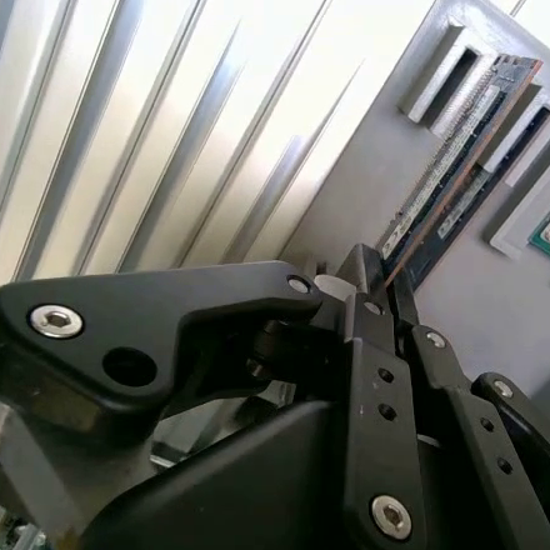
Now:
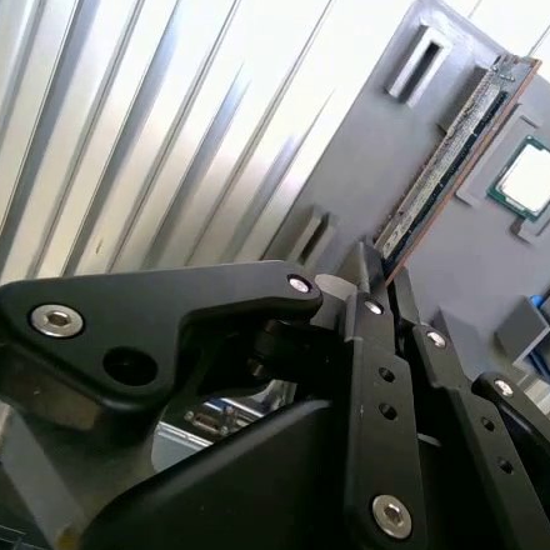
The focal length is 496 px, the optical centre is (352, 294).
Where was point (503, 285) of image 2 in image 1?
[541, 348]
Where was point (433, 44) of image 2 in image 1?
[468, 51]
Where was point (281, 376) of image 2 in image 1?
on the gripper
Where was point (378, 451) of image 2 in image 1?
on the gripper
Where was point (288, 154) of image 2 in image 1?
[275, 190]
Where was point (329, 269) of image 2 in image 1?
hidden
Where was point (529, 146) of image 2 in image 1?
out of view
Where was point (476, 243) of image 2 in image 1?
[511, 298]
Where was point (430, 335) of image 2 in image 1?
on the gripper
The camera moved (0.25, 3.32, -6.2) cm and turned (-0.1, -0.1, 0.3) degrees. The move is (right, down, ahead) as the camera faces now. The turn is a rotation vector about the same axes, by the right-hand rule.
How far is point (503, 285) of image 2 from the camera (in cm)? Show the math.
In image 1: (541, 348)
Lens distortion: small
Without the rotation = (541, 348) rotated by (0.1, 0.1, -0.3) degrees = (542, 346)
Parallax in y = 346 - 285 = 61 px
Pixels from centre = 346 - 294 = 52 px
Depth = (focal length * move down - pixels from centre * move ahead) / parallax = (496 * 3.32 - 52 * (-6.2)) / 61 = (1646.72 - (-322.4)) / 61 = 1969.12 / 61 = 32.3 cm
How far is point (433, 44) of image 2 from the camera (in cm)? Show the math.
In image 1: (468, 51)
Lens distortion: small
Without the rotation = (468, 51) rotated by (0.1, 0.1, -0.3) degrees = (468, 49)
Parallax in x = 468 - 433 = 35 px
Pixels from centre = 468 - 352 = 116 px
Depth = (focal length * move right - pixels from centre * move ahead) / parallax = (496 * 0.25 - 116 * (-6.2)) / 35 = (124 - (-719.2)) / 35 = 843.2 / 35 = 24.1 cm
